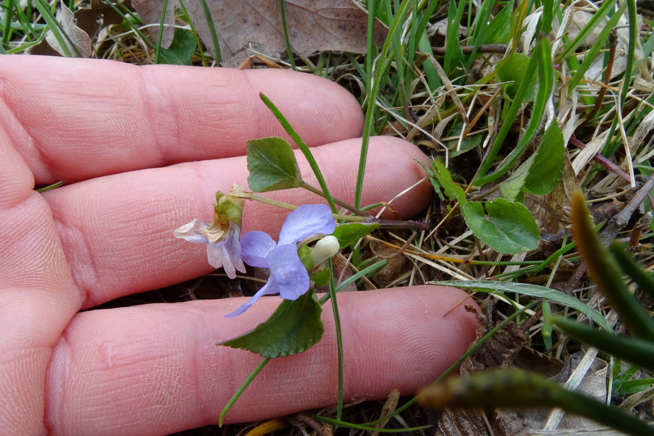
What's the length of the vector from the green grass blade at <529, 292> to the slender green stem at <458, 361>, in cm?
1.8 cm.

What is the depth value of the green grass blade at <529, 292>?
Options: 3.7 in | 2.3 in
3.7 in

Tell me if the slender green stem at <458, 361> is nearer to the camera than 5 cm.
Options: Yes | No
No

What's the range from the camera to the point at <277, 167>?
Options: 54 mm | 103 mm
103 mm

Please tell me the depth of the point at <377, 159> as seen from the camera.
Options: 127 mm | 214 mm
127 mm

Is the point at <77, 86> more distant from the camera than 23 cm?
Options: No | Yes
No

